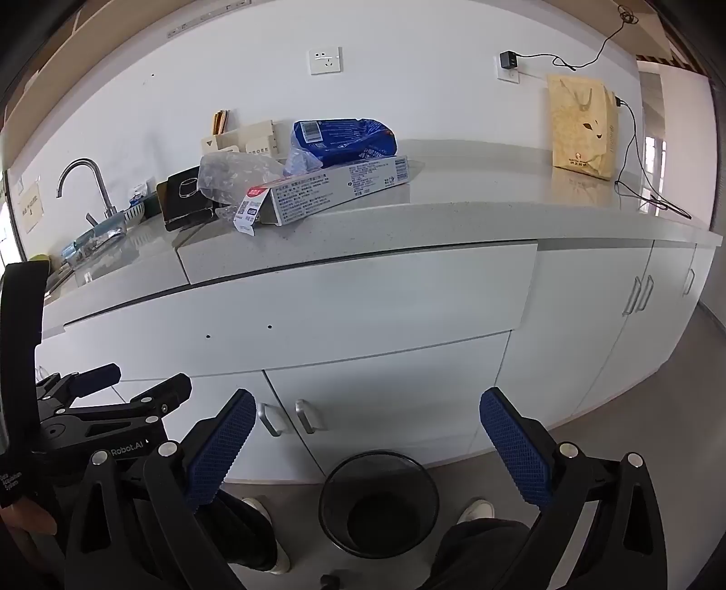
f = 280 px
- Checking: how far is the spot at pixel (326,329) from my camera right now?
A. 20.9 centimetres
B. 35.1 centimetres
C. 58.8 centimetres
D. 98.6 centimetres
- B
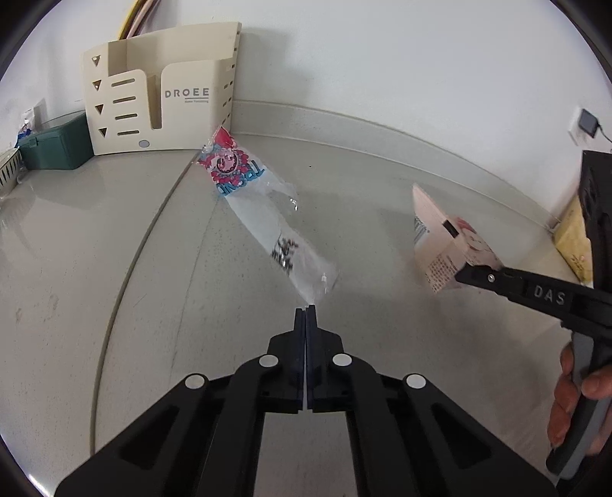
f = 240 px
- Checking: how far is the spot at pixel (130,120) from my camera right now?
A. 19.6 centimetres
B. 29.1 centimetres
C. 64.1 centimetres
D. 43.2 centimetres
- A
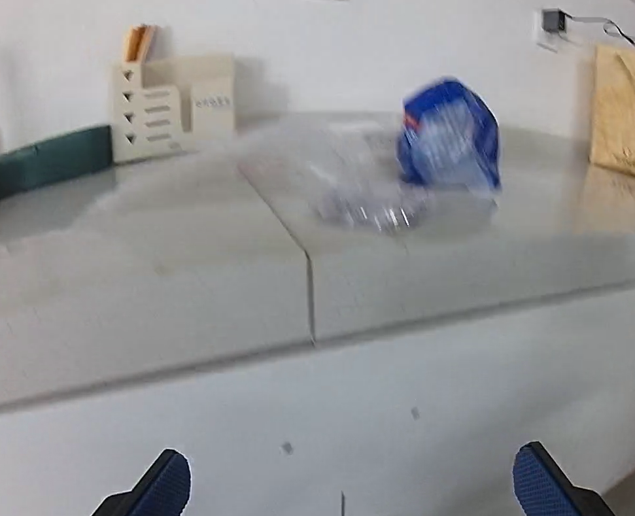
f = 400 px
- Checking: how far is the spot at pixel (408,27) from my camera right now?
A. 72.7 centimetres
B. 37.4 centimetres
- A
